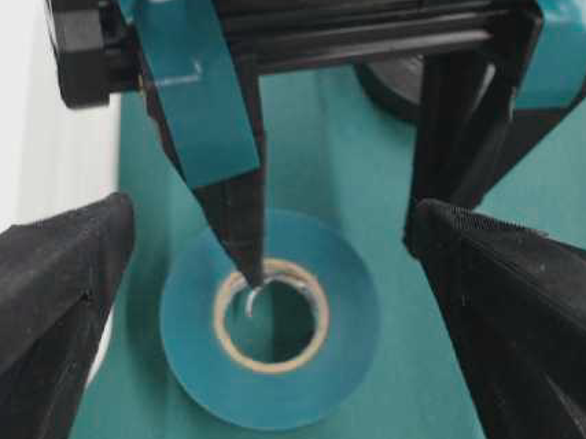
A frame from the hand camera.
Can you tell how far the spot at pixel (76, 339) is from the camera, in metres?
Close to 0.134 metres.

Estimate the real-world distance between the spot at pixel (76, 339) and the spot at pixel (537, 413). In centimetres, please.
Around 7.0 centimetres.

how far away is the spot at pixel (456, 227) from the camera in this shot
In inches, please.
Looks like 5.6 inches.

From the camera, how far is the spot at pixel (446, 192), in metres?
Estimated at 0.226 metres.

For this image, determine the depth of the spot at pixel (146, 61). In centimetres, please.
Depth: 17.0 centimetres.

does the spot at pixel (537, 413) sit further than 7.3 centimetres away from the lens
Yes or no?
Yes

